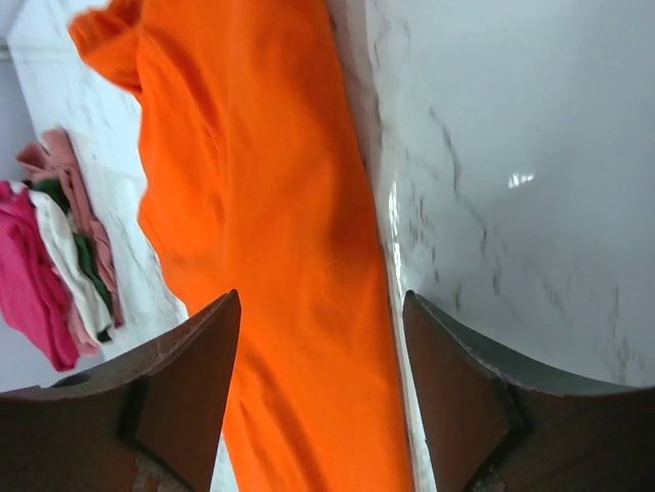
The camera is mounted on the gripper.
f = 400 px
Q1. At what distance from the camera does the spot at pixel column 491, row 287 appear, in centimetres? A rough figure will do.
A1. About 13 centimetres.

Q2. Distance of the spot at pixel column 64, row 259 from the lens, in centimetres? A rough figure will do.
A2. About 47 centimetres.

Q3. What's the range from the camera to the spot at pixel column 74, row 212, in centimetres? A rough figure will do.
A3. About 47 centimetres.

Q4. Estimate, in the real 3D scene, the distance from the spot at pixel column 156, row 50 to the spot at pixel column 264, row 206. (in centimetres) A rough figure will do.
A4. About 11 centimetres.

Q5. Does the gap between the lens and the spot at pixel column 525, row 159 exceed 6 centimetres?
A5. Yep.

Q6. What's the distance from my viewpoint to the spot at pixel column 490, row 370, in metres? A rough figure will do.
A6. About 0.08 metres.

